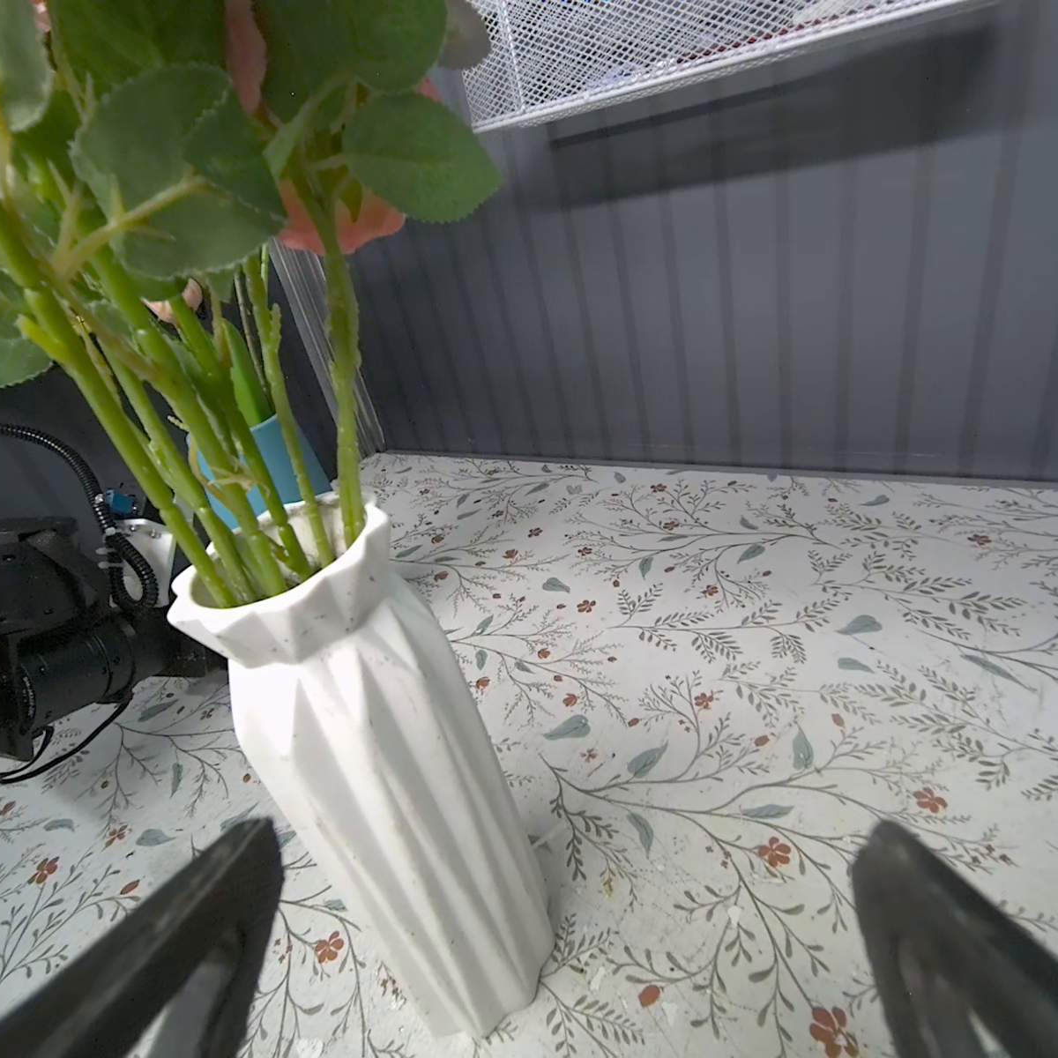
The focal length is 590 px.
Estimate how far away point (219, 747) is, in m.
0.477
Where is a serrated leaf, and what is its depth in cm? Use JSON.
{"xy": [420, 160], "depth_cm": 15.9}
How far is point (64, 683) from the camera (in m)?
0.382
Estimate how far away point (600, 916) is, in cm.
31.2
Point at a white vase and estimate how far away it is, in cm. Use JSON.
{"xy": [361, 733], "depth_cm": 19.0}
